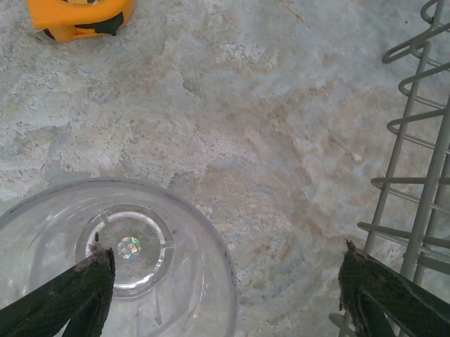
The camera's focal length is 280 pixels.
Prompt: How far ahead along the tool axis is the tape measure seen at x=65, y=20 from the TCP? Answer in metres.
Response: 0.097m

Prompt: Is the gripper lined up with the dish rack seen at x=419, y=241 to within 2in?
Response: Nope

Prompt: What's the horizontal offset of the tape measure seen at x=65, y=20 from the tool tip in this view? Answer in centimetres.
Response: Left 8.7cm

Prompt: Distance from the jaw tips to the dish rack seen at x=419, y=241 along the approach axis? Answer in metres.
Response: 0.027m

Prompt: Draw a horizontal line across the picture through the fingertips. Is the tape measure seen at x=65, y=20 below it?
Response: Nope

